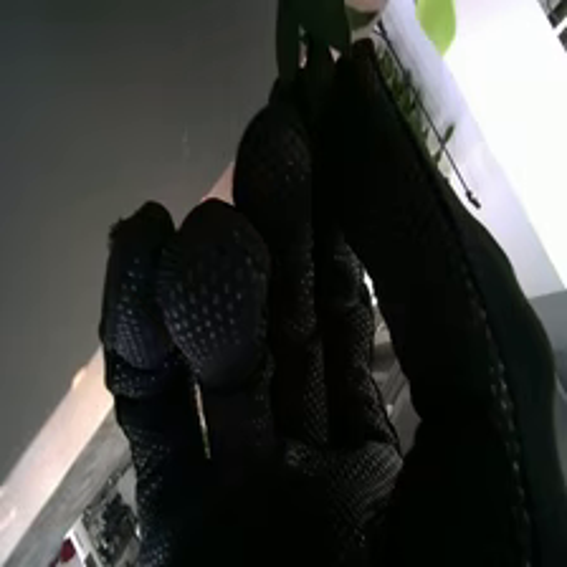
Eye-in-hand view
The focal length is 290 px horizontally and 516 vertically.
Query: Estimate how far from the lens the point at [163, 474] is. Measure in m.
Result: About 0.092 m from the camera.
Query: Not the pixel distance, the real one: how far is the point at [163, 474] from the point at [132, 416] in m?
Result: 0.014 m
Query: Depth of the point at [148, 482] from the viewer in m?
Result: Looks like 0.091 m.
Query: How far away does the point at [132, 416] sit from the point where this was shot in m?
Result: 0.090 m.
